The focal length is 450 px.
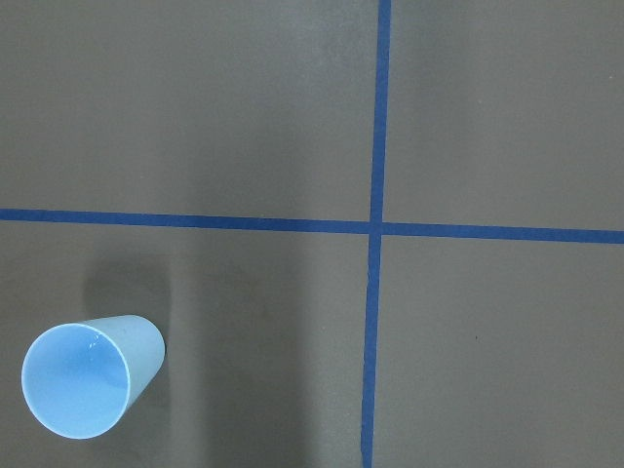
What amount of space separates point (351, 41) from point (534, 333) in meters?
0.275

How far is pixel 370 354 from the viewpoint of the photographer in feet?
1.198

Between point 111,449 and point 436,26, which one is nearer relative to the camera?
point 436,26

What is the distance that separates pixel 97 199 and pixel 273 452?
0.849 ft

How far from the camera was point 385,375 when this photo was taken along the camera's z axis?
1.196 ft

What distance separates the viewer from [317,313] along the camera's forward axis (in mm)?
368

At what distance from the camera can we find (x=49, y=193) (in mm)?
383

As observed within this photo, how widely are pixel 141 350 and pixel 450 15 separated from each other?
348 mm

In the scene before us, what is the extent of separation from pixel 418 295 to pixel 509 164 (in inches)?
4.95

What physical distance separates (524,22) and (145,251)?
355 millimetres

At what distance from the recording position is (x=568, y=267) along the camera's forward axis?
352 mm

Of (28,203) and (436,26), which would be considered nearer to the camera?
(436,26)

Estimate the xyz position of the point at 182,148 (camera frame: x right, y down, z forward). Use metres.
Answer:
(-0.107, -0.069, 0.374)

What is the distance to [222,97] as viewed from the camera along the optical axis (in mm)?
370

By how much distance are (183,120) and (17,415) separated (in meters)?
0.296

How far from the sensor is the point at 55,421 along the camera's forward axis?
0.305m

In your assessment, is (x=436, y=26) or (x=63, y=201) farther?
(x=63, y=201)

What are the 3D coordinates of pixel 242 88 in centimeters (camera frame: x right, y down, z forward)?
(-5.7, -11.8, 36.9)

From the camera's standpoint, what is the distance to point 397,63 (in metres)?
0.359

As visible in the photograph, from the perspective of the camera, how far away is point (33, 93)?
38.3 centimetres

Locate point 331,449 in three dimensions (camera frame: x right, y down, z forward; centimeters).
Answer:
(1.5, 17.9, 36.9)
